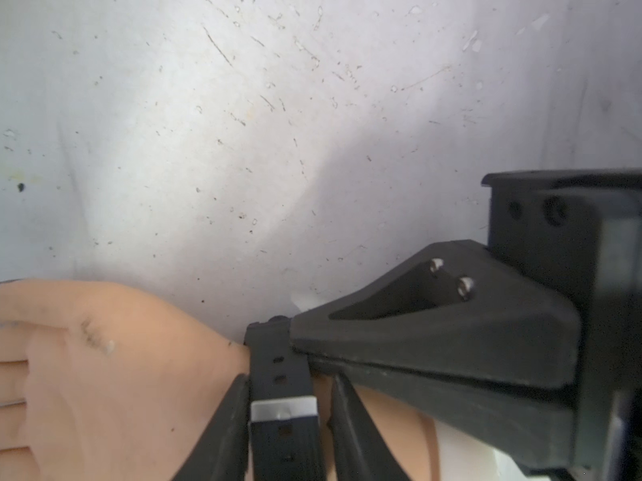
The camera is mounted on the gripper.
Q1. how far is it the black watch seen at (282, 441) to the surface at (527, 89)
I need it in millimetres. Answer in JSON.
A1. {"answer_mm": 193}

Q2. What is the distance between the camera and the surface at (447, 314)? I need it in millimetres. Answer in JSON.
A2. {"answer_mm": 86}

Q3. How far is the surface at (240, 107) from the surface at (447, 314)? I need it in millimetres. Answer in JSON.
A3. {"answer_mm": 121}

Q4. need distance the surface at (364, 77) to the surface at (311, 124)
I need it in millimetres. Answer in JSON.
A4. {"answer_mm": 35}

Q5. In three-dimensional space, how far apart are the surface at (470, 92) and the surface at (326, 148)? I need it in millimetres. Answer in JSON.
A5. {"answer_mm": 81}

